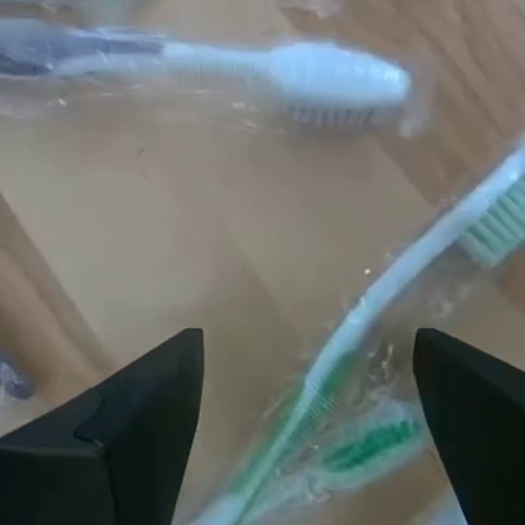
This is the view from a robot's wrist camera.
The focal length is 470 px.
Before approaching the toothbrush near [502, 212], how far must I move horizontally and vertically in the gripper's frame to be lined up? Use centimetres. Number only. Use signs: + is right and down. [4.3, -3.0]
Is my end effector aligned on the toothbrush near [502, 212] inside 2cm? no
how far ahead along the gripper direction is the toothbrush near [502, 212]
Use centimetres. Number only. 1.1
